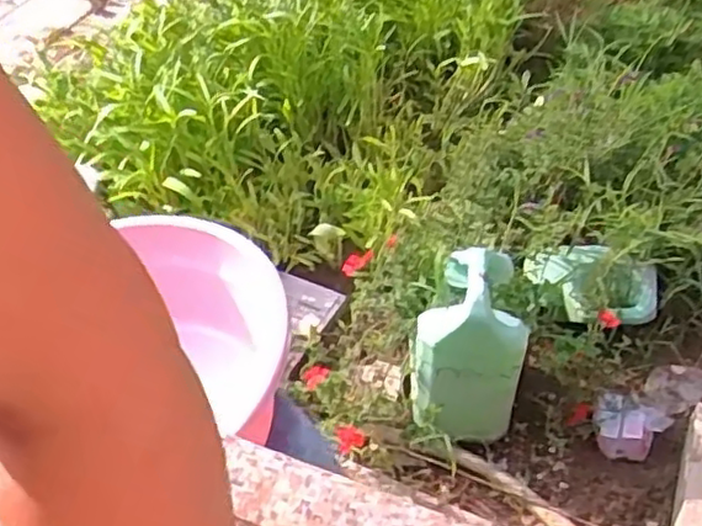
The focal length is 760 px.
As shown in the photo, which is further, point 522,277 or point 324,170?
point 324,170

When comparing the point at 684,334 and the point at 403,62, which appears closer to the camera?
the point at 684,334

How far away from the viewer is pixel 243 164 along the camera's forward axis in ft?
5.288

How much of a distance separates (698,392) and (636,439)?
164 mm

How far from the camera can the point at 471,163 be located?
151.7 cm

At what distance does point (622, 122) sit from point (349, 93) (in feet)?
2.045

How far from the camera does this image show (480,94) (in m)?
1.816

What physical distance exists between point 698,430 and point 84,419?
1107 mm

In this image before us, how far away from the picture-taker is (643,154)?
1395 mm

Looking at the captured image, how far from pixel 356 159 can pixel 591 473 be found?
793 millimetres

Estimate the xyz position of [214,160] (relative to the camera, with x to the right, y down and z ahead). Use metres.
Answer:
(-0.280, -0.211, 1.555)

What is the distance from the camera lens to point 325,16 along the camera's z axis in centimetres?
174.3

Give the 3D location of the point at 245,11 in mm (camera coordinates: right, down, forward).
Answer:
(-233, -556, 1667)

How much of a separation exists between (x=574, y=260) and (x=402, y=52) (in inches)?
33.68

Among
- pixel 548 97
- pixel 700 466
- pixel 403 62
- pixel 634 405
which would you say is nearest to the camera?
pixel 700 466

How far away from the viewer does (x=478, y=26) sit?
1846mm

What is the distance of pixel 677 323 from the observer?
1303mm

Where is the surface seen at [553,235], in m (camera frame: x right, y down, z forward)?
(0.359, -0.048, 1.333)

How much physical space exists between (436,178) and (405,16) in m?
0.588

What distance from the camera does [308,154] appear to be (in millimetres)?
1650

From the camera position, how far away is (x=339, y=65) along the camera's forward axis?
1749mm

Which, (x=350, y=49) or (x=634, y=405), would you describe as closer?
(x=634, y=405)

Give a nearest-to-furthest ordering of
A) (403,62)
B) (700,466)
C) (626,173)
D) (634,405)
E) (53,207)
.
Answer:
1. (53,207)
2. (700,466)
3. (634,405)
4. (626,173)
5. (403,62)
